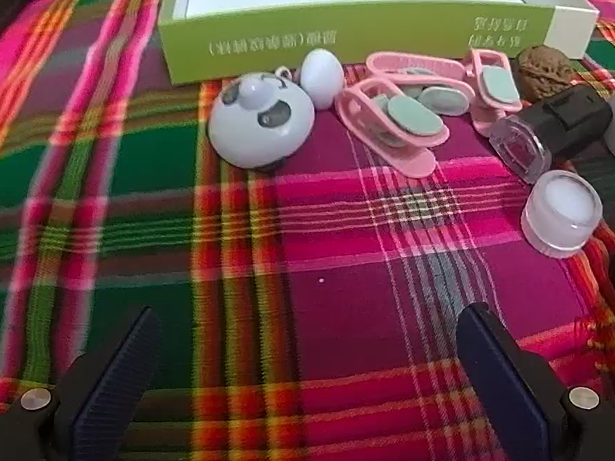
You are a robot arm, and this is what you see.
Is the white panda toy small enough across to fit a 3 inches opening?
(a) Yes
(b) No
a
Depth estimate for the white panda toy, please.
(a) 6.3 inches
(b) 4.4 inches
a
Give the 3D distance separating the white panda toy at pixel <263, 115> and the brown wrinkled walnut at pixel <545, 70>.
(a) 5.2 inches
(b) 8.5 inches
a
